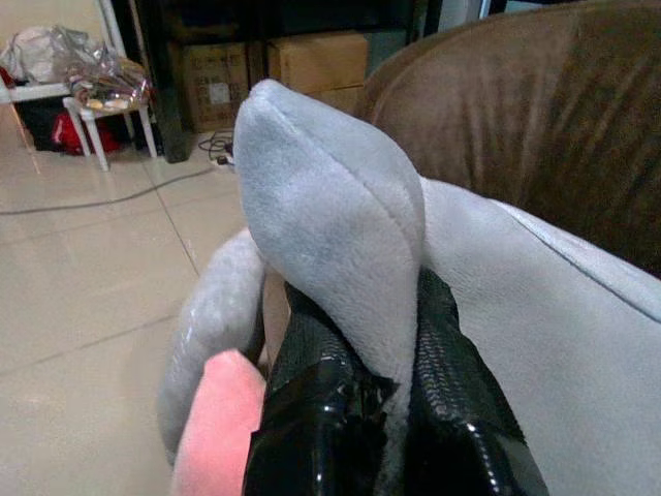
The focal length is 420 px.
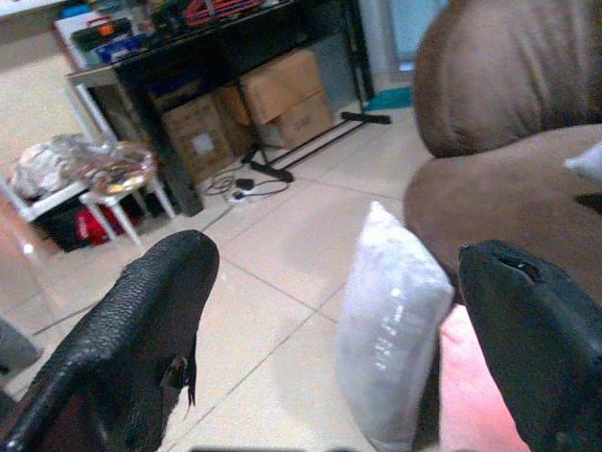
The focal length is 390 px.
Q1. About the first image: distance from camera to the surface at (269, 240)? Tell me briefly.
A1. The distance from the camera to the surface at (269, 240) is 7 centimeters.

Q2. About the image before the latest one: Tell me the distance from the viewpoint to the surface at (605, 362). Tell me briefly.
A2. From where the picture was taken, the surface at (605, 362) is about 10 centimeters away.

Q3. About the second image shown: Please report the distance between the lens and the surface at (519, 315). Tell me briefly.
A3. The camera sees the surface at (519, 315) at a depth of 7 centimeters.

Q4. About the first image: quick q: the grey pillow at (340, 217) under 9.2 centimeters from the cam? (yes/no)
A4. Yes.

